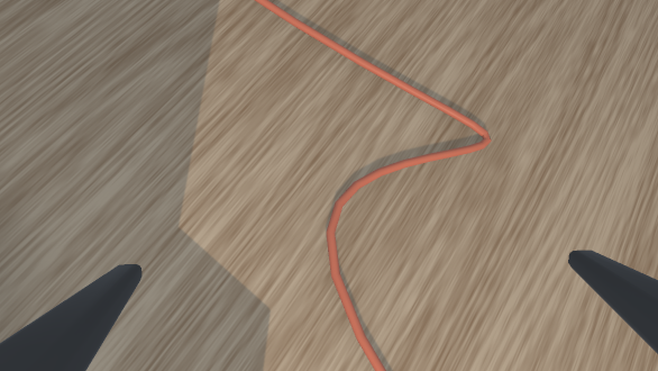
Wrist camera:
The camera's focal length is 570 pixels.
(1) Compute the norm of the vector from the spot at pixel (380, 177) to the spot at pixel (0, 318). Measure in centimetres. Use a full sentence.
Solution: The segment joining the spot at pixel (380, 177) and the spot at pixel (0, 318) has a length of 18.9 cm.
(2) How much more distant from the viewpoint is the spot at pixel (380, 177) than the spot at pixel (294, 301)? Measure in centimetres. Use a full sentence.
Solution: With the spot at pixel (294, 301) set to zero depth, the spot at pixel (380, 177) sits at 4.2 cm.
(3) closer to camera: the spot at pixel (0, 318) or the spot at pixel (69, 19)? Use a full sentence.
Solution: The nearer to the camera, of the spot at pixel (0, 318) and the spot at pixel (69, 19), is the spot at pixel (0, 318).
(4) How far off is the spot at pixel (619, 223) from the spot at pixel (69, 19)? Measure in centimetres. Use a full sentence.
Solution: From the spot at pixel (69, 19) to the spot at pixel (619, 223) it is 32.8 cm.
(5) Estimate depth: the spot at pixel (619, 223). Measure in centimetres. Use a full sentence.
Solution: The spot at pixel (619, 223) sits 33.8 cm from the camera.
(6) camera to the spot at pixel (34, 7) distance pls
Measure in centimetres. Use a full sentence.
Solution: In this image, the depth of the spot at pixel (34, 7) is roughly 29.9 cm.
(7) the depth at the spot at pixel (98, 33)? Measure in centimetres. Use a full sentence.
Solution: The z-distance from the camera to the spot at pixel (98, 33) is 30.2 cm.
(8) Quick check: how far is the spot at pixel (98, 33) from the spot at pixel (294, 301)? Measure in centimetres. Use a full sentence.
Solution: In the real scene, the spot at pixel (98, 33) and the spot at pixel (294, 301) are separated by 17.5 cm, point to point.
